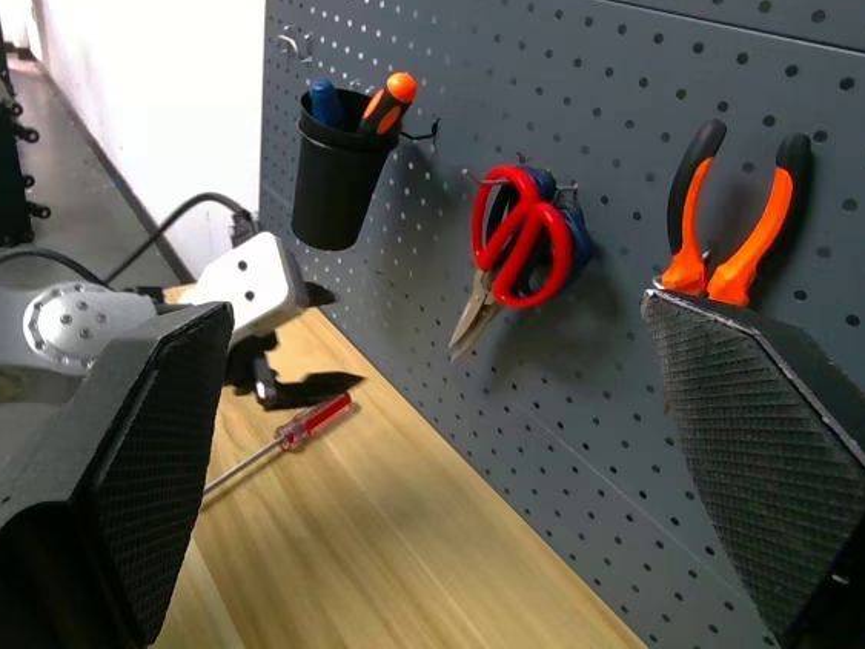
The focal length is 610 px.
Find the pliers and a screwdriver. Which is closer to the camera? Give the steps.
Pliers: at (686, 276), depth ≈ 31.7 cm
Screwdriver: at (387, 106), depth ≈ 42.4 cm
Compare the depths: 31.7 < 42.4
Answer: pliers
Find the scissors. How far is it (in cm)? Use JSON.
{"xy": [524, 237], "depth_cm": 37.6}
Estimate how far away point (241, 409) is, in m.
0.58
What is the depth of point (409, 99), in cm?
41.9
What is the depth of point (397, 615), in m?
0.42
